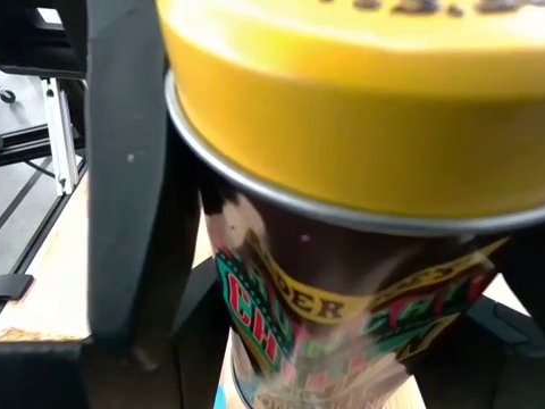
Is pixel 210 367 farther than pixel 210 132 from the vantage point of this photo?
Yes

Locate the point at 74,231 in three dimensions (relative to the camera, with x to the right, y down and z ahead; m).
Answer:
(-0.219, 0.030, 0.411)

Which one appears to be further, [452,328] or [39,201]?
[39,201]

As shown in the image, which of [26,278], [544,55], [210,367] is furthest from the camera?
[26,278]

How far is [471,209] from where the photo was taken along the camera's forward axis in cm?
3.8

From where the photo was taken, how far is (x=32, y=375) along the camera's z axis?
36 mm

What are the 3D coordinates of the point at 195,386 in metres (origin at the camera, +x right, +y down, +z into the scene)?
(-0.014, 0.034, 0.069)

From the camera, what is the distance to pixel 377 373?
0.239 ft

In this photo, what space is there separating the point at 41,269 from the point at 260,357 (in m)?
0.38

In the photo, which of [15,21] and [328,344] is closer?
[328,344]

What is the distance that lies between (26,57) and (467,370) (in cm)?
12.9

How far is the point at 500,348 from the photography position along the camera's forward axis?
0.191ft

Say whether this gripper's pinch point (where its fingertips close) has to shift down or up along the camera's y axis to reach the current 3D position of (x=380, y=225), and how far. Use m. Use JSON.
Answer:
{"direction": "up", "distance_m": 0.016}

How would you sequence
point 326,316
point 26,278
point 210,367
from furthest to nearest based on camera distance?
point 26,278 > point 210,367 > point 326,316

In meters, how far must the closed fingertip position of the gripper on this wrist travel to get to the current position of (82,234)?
0.37

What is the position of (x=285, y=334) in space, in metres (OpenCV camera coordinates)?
(0.002, 0.023, 0.065)

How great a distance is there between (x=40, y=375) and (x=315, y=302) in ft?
0.11

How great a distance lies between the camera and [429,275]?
0.05 meters

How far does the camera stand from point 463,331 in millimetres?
68

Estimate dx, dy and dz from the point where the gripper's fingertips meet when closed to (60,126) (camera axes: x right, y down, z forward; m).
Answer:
(-0.285, -0.119, 0.368)

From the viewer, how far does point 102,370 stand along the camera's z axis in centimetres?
3.9

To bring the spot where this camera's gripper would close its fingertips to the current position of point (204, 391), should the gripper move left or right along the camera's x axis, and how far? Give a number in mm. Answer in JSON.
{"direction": "left", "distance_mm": 27}

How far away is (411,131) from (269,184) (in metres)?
0.02

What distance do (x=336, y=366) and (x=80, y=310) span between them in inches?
12.60

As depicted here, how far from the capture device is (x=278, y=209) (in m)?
0.04

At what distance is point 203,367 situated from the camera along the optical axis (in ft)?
0.24

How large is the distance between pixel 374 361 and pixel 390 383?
0.059ft
